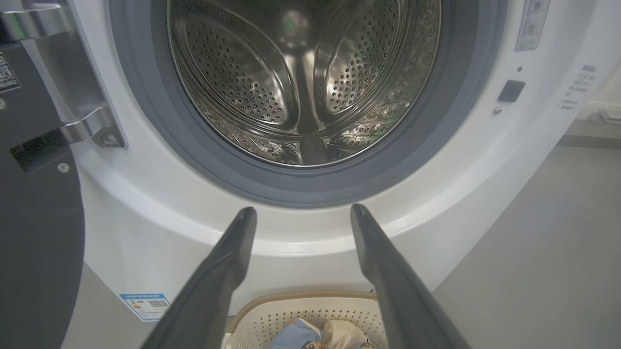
estimated depth of the point at x=347, y=316	16.2 in
true distance the point at x=156, y=145 to the point at x=347, y=316	15.6 in
measured depth of the point at x=94, y=100	7.3 in
which nearer the point at x=551, y=288 vs the point at x=47, y=214	The point at x=47, y=214
